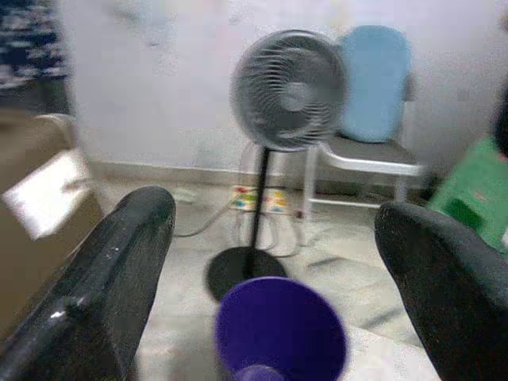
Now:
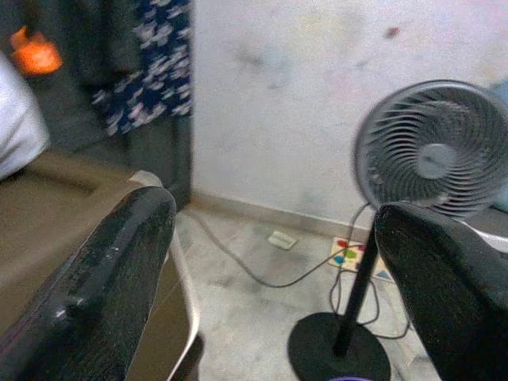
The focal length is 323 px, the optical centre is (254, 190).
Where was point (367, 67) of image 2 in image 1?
[237, 21]
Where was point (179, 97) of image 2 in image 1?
[49, 56]
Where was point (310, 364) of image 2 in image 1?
[225, 289]
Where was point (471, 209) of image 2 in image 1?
[327, 133]
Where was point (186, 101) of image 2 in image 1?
[58, 61]
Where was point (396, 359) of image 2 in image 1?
[292, 270]
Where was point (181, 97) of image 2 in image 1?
[51, 56]
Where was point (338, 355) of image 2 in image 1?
[247, 277]
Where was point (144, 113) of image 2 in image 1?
[11, 75]
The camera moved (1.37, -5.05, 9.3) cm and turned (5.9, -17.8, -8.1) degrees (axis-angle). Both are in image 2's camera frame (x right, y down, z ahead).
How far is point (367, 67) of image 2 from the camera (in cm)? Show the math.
In image 1: (237, 21)
Lens distortion: small
With the camera's turn undone = (237, 21) rotated by (-5.9, 17.8, 8.1) degrees = (359, 62)
Shift in x = 359 - 367 = -8 px, too small to triangulate
Depth ≈ 113.5 cm
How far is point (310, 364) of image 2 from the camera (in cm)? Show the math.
In image 1: (225, 289)
Lens distortion: small
With the camera's turn undone = (225, 289) rotated by (-5.9, 17.8, 8.1) degrees = (310, 330)
Shift in y = 330 - 364 = -34 px
Pixels from centre = 330 - 190 = 140 px
Depth = (focal length * move down - pixels from centre * move ahead) / shift = (323 * (-5.05) - 140 * 9.3) / (-34) = (-1631.15 - 1302) / (-34) = -2933.15 / (-34) = 86.3 cm
